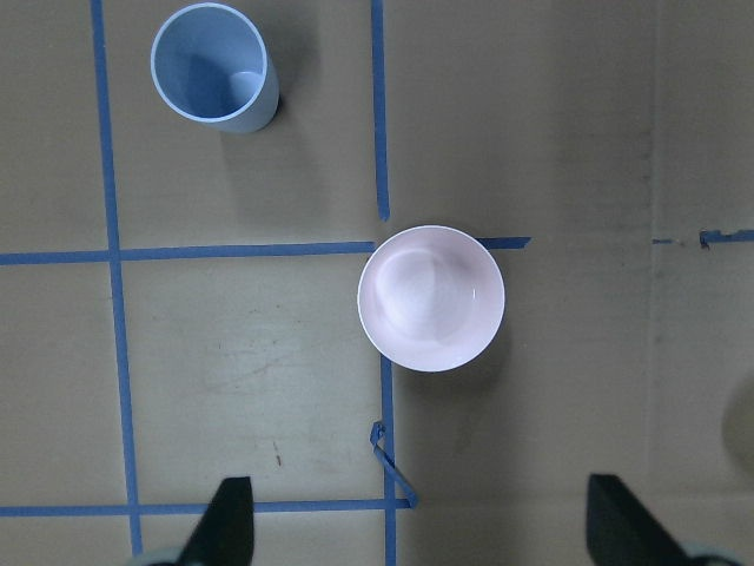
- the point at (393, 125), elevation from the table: 0.00 m.
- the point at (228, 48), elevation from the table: 0.04 m.
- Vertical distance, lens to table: 0.48 m.
